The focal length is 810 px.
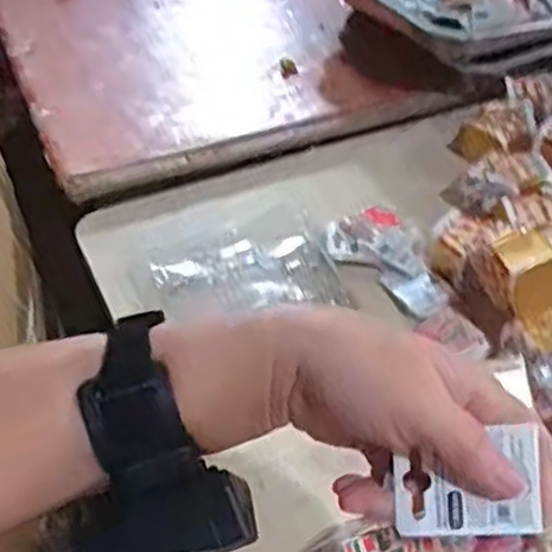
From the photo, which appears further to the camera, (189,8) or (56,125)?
(189,8)

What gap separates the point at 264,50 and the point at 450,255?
0.43 meters

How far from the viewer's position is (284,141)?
87.4 centimetres

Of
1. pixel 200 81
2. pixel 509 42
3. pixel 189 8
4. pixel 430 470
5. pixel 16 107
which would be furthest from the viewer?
pixel 16 107

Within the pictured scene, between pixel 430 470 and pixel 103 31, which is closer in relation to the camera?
pixel 430 470

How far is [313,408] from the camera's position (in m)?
0.33

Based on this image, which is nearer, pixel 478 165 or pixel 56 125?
pixel 478 165

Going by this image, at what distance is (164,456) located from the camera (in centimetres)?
33.9

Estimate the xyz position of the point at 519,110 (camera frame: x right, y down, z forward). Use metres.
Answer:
(0.257, -0.174, 0.851)

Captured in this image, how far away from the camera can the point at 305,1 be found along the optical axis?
1126mm

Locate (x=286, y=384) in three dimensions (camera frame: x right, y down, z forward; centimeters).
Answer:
(0.4, 4.4, 32.9)

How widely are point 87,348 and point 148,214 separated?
19.20 inches

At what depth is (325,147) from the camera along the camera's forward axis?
869mm

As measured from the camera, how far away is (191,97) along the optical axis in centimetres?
92.7

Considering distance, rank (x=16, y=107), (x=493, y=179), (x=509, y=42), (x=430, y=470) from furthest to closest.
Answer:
(x=16, y=107), (x=509, y=42), (x=493, y=179), (x=430, y=470)

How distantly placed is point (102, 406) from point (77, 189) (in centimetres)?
51.6

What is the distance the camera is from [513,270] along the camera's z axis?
0.60 m

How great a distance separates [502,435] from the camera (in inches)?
13.01

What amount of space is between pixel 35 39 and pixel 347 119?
40.9cm

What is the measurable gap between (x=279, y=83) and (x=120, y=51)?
220 mm

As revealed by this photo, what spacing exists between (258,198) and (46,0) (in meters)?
0.54

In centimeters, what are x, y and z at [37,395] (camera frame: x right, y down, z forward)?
(-9.4, 4.8, 32.7)

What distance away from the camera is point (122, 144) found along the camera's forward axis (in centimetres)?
87.0
